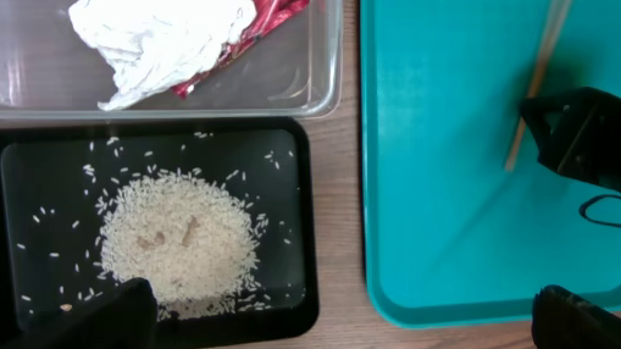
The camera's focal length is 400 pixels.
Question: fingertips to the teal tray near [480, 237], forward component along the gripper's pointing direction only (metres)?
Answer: Around 0.246 metres forward.

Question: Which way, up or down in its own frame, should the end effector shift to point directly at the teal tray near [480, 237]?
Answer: To aim directly at the teal tray near [480, 237], the end effector must shift, in its own frame, down.

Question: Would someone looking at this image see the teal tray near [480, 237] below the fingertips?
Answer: No.

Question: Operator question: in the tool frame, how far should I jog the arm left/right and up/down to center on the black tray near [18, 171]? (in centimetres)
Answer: Move 27.6 centimetres to the left and 8.1 centimetres down.

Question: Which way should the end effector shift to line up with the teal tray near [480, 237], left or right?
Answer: Hmm, right.

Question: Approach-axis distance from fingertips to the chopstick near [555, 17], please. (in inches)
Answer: 13.3 inches along the approach axis.

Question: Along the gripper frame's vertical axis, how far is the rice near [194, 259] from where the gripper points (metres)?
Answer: The up/down move of the end effector in its own frame that lines it up with the rice near [194, 259] is 0.162 metres down.

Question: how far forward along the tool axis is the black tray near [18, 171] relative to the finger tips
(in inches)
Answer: Close to 8.7 inches.

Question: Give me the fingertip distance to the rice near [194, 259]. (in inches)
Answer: About 11.7 inches straight-line.

